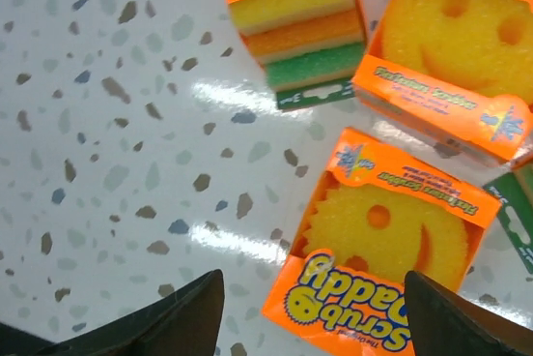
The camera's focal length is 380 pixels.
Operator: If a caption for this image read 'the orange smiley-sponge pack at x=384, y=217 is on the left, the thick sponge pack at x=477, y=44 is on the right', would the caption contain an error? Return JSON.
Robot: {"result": "no"}
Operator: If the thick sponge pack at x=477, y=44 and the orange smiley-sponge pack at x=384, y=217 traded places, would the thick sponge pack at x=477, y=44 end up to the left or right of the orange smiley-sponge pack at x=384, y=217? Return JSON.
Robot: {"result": "left"}
